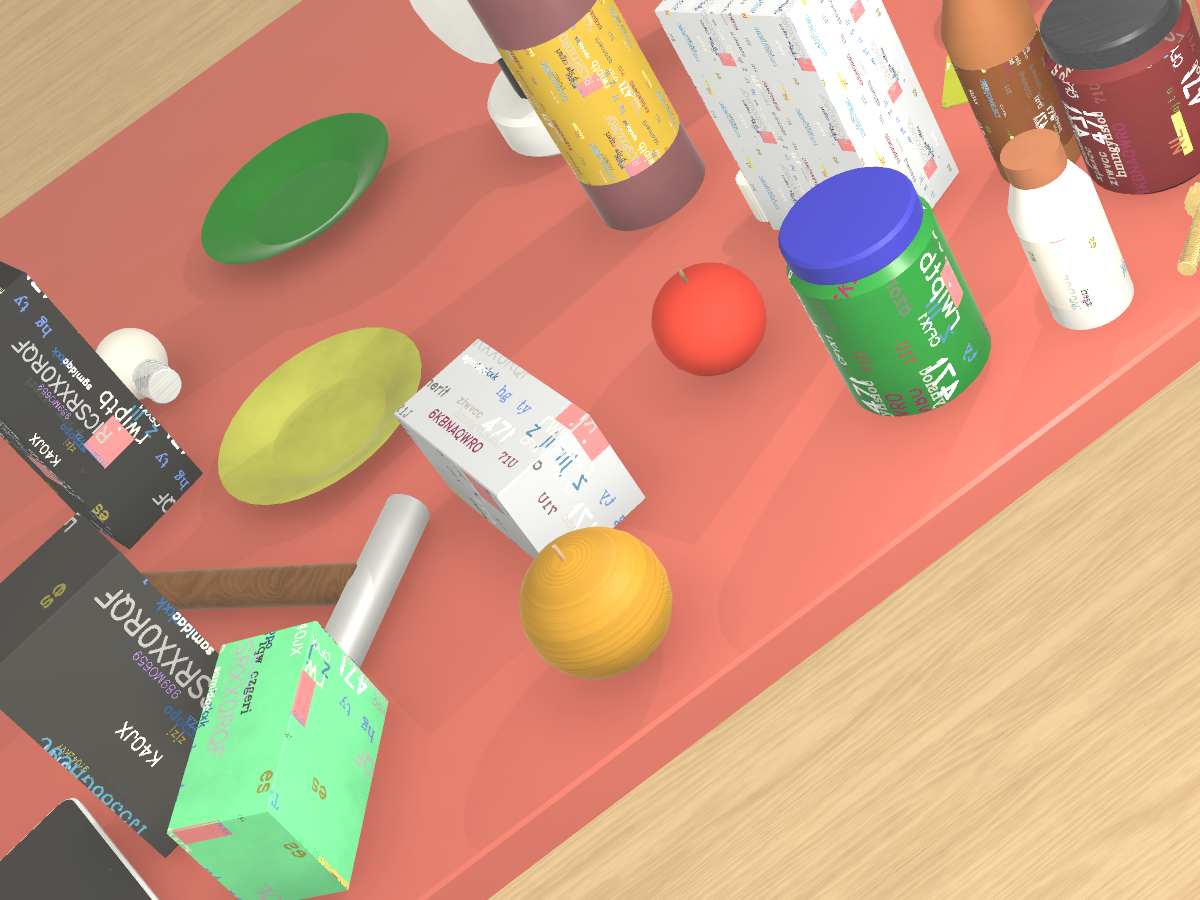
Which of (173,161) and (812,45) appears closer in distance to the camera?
(812,45)

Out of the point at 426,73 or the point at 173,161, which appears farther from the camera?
the point at 173,161

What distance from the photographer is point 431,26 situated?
53.01 inches

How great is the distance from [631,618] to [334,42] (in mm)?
851

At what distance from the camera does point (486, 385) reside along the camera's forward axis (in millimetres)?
1101

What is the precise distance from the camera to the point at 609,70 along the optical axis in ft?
3.905

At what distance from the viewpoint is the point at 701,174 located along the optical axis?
1.267m

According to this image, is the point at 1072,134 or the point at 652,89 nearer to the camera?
the point at 1072,134

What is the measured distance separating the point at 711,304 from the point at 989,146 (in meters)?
0.185

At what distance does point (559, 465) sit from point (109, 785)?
0.289 meters

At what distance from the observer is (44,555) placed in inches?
40.19

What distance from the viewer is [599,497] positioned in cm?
106.7

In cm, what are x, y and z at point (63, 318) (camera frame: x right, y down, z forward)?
(-33.0, -8.1, 121.4)

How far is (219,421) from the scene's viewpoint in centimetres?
134.1

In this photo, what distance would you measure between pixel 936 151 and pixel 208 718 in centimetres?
51.5

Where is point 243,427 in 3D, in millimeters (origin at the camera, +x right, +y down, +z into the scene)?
(-234, -15, 1295)

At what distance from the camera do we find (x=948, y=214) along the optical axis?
44.51 inches
